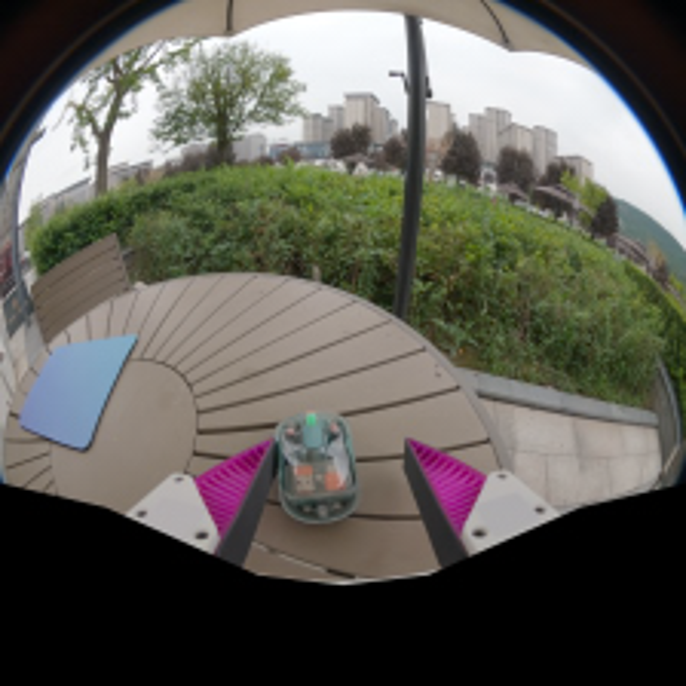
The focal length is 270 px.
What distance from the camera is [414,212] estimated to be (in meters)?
0.657

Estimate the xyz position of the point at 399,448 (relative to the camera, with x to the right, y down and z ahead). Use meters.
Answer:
(0.048, 0.091, 0.213)

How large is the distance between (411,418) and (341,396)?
72 millimetres

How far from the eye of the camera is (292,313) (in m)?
0.383

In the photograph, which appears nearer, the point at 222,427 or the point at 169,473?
the point at 169,473

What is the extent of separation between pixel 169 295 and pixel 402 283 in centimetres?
64.5

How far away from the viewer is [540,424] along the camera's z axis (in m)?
1.123

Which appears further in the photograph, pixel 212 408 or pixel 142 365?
pixel 142 365

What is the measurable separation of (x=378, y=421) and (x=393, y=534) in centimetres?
10.7

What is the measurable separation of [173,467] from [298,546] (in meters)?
0.127

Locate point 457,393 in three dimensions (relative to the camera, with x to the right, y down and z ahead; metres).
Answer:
(0.123, 0.055, 0.265)

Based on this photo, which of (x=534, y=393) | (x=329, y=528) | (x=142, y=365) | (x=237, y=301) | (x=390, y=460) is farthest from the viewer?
(x=534, y=393)

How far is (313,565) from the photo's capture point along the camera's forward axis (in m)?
0.132

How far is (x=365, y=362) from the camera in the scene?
301 millimetres

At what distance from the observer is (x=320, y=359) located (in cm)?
30.4

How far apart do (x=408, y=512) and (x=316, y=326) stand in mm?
257

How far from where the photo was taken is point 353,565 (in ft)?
0.435

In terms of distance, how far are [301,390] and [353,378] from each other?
0.057 meters

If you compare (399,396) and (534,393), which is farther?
(534,393)

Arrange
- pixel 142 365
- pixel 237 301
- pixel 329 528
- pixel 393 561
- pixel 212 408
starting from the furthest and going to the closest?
pixel 237 301 → pixel 142 365 → pixel 212 408 → pixel 329 528 → pixel 393 561

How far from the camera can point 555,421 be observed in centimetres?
112.3

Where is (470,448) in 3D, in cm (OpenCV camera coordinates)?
(11.5, 9.7, 21.0)

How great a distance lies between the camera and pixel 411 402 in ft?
0.839
